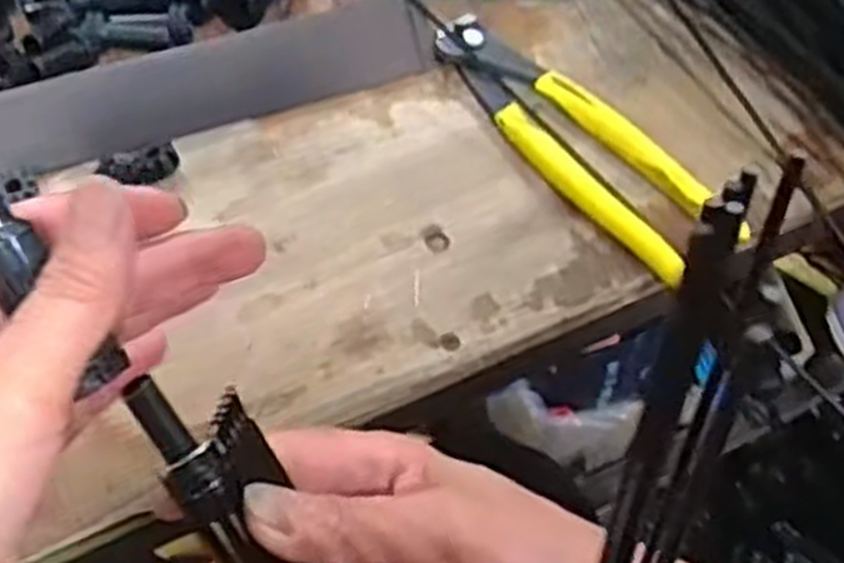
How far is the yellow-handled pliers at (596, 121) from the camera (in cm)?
45.7
